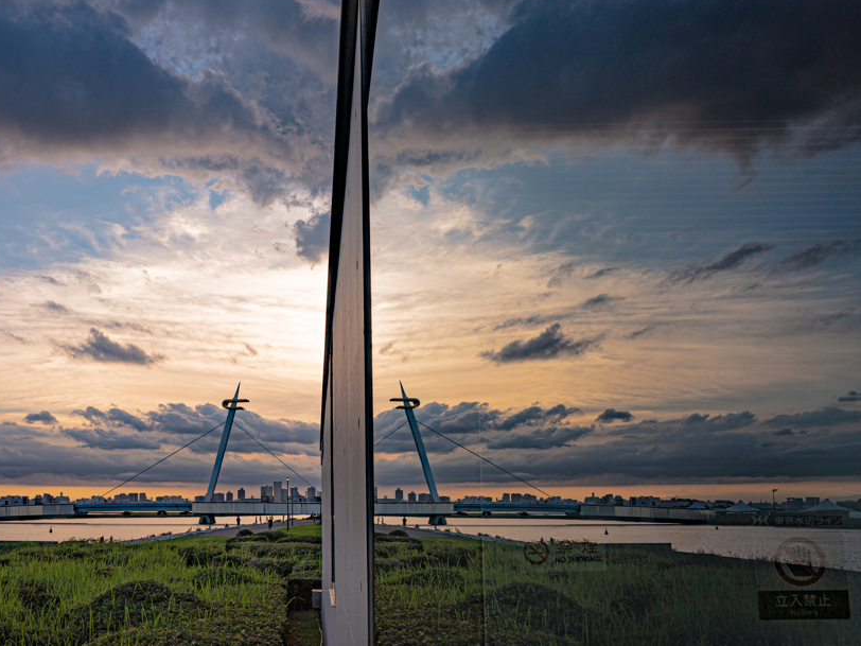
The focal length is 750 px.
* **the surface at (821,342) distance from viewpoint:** 1.7 m
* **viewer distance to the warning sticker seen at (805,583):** 1.6 m
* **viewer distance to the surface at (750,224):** 1.7 m
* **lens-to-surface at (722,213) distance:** 1.8 m
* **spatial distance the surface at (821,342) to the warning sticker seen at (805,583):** 0.5 m
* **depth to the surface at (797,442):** 1.7 m
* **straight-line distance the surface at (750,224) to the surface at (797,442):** 0.5 m
